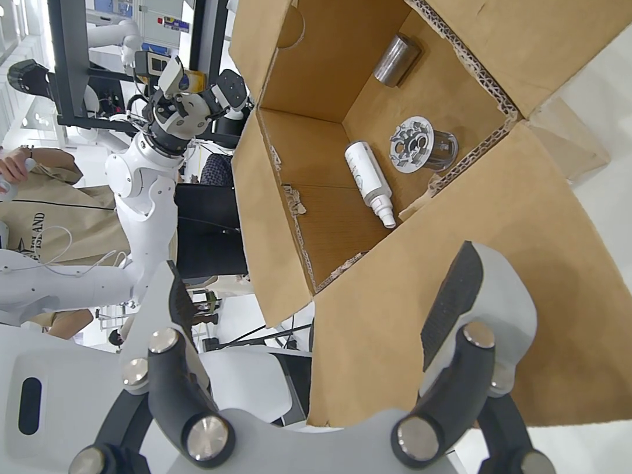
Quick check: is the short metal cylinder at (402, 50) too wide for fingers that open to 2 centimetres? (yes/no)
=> yes
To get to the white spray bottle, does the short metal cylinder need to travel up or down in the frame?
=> down
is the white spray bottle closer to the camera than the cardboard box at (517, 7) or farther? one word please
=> farther
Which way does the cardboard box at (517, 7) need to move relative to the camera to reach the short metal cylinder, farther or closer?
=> farther
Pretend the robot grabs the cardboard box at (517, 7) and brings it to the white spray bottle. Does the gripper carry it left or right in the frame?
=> left
